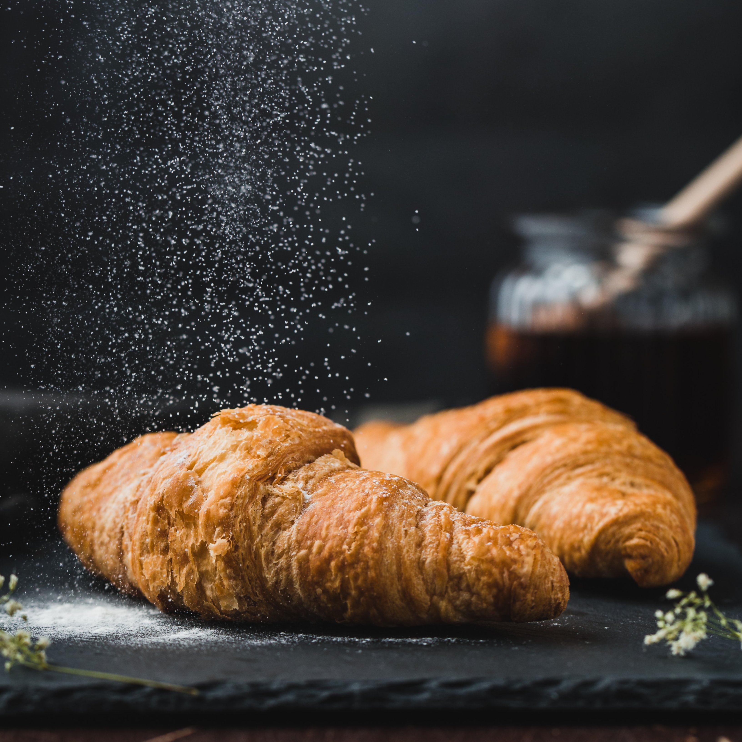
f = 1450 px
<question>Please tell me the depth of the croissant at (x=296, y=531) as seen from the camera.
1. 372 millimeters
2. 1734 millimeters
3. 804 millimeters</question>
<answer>1</answer>
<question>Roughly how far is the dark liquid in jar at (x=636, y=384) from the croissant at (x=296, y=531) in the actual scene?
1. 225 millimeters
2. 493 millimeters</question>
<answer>1</answer>
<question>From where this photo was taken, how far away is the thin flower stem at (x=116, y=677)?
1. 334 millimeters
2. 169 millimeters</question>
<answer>1</answer>
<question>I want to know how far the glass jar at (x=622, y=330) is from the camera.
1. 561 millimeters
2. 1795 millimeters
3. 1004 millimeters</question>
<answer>1</answer>
